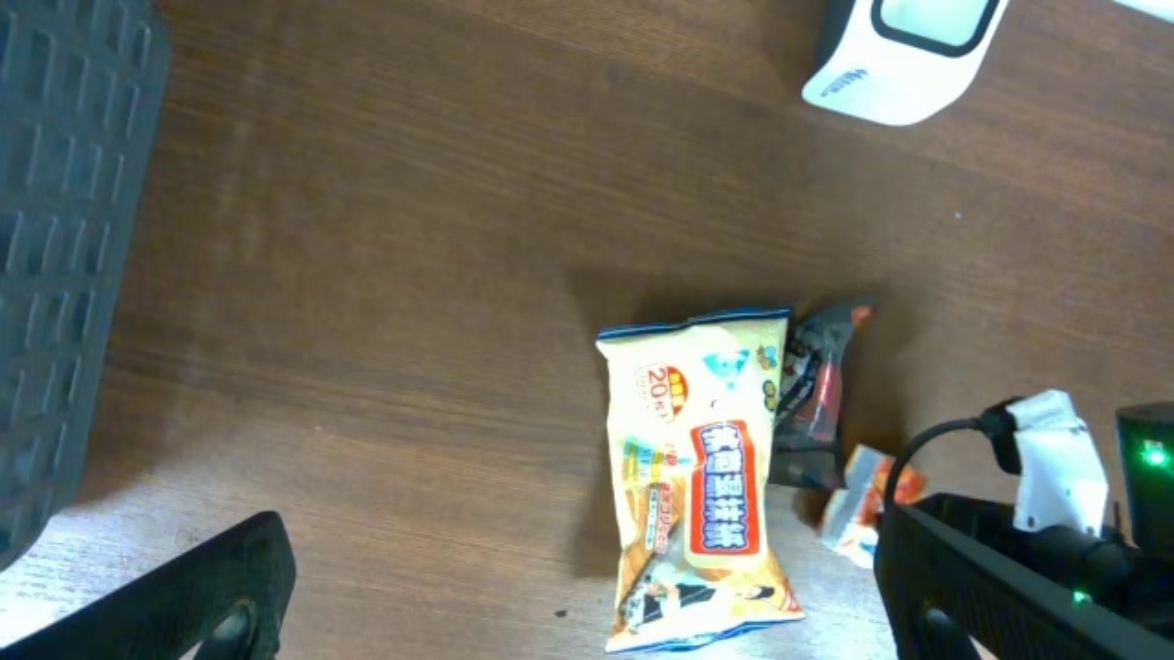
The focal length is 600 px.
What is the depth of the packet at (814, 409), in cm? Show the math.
Physical size ≈ 12.4 cm
Edges: (801, 486), (833, 307)
Size in the image = sqrt((833 - 801)^2 + (486 - 307)^2) = 182 px
Depth = focal length * physical size / size in the image = 600 * 12.4 / 182 = 40.9 cm
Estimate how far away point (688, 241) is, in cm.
40.4
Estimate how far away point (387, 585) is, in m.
0.394
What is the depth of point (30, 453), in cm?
30.0
